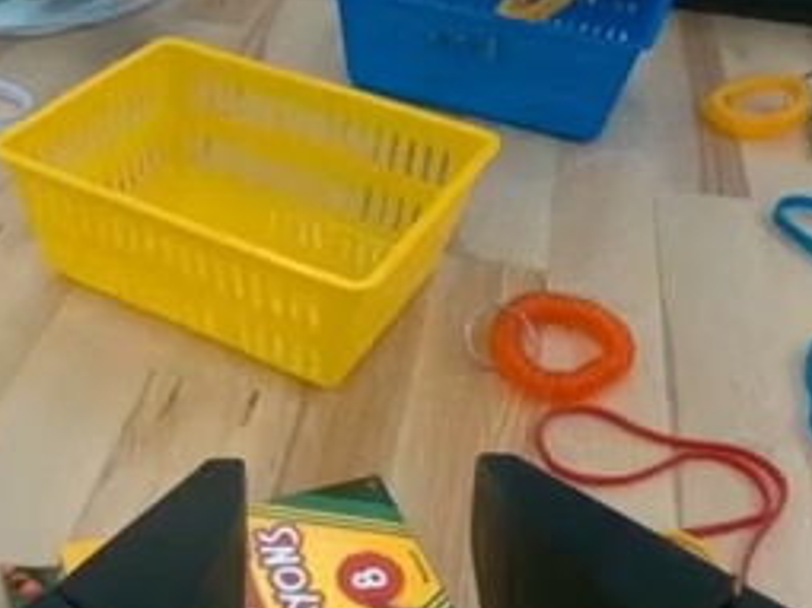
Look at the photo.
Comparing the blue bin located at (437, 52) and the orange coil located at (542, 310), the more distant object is the blue bin.
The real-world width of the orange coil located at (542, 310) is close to fifty-three millimetres.
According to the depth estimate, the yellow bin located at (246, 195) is four hundred thirty-nine millimetres from the camera.
